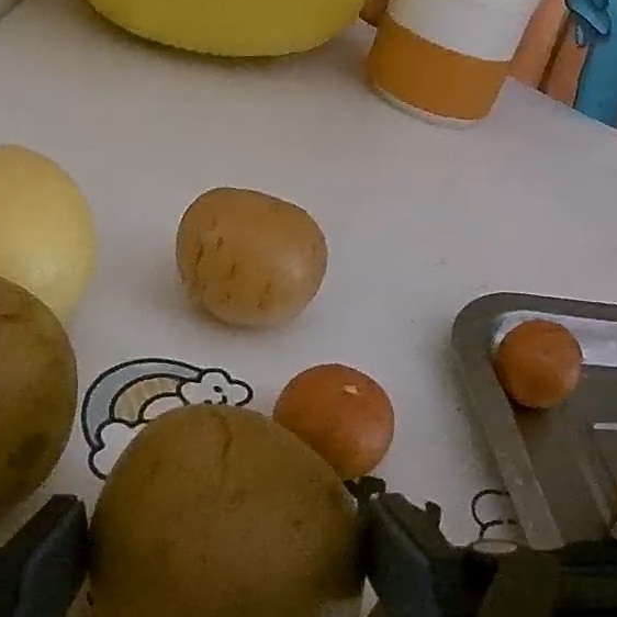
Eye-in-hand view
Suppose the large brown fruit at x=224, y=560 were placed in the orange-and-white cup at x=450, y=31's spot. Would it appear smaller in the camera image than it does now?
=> yes
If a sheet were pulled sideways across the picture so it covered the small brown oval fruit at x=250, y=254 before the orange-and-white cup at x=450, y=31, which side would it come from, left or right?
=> left
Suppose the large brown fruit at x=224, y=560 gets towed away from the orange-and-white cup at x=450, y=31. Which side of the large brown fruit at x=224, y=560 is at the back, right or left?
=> right
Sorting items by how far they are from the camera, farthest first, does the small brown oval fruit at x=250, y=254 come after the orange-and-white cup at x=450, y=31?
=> yes
